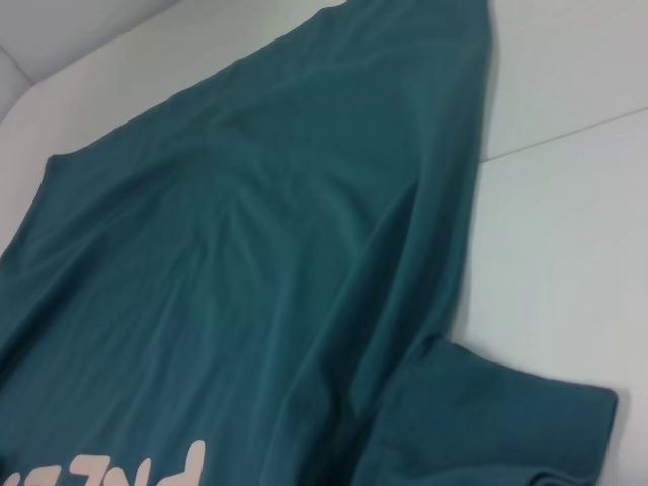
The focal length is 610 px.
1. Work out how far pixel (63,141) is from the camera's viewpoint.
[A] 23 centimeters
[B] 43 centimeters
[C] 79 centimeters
[C]
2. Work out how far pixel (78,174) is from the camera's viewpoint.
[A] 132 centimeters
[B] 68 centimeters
[B]
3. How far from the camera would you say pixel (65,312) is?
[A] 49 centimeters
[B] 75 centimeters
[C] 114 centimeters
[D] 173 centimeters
[A]
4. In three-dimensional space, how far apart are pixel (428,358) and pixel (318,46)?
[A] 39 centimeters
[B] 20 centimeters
[A]
